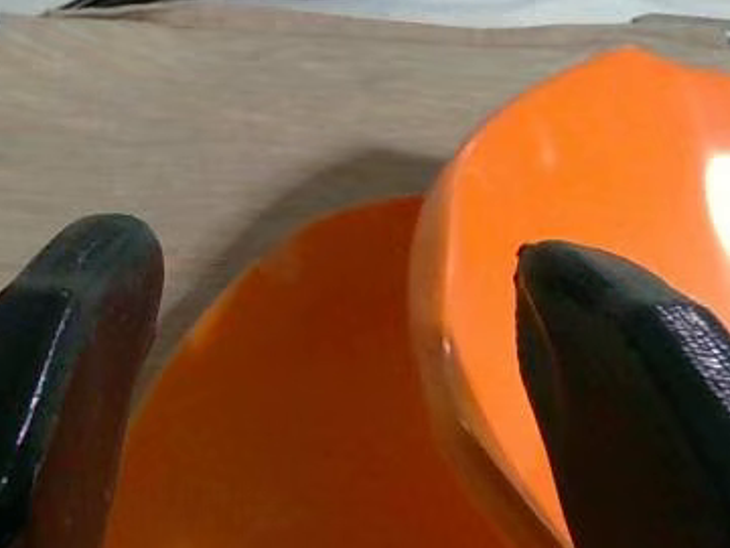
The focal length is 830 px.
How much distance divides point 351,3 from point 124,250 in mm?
336

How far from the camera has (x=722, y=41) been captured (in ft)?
1.297

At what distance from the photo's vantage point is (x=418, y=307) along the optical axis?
0.433ft

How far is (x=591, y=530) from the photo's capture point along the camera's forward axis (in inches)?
3.53

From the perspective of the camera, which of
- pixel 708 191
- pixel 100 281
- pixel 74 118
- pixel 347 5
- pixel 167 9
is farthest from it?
pixel 347 5

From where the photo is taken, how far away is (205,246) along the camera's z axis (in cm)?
23.5

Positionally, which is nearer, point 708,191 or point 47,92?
point 708,191

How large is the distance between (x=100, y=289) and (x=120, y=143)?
19.5 centimetres

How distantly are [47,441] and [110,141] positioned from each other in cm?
21.5

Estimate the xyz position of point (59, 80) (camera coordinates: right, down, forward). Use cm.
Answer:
(-10.8, -6.8, 27.6)

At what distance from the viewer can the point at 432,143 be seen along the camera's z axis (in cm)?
30.2

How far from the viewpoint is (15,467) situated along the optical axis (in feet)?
0.194

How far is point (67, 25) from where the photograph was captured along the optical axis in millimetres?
296

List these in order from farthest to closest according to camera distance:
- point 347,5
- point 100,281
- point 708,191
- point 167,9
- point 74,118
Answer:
point 347,5 → point 167,9 → point 74,118 → point 708,191 → point 100,281

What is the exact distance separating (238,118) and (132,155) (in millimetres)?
45

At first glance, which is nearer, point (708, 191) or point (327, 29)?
point (708, 191)

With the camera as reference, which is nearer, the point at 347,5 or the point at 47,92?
the point at 47,92

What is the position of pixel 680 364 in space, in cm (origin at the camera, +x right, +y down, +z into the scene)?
(2.6, 0.7, 7.4)

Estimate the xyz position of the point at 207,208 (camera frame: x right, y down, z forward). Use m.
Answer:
(-0.048, -0.020, 0.248)

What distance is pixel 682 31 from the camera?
1.316 ft

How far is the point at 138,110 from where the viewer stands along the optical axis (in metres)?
0.276

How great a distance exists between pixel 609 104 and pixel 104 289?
0.155 metres

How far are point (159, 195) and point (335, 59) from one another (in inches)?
4.80
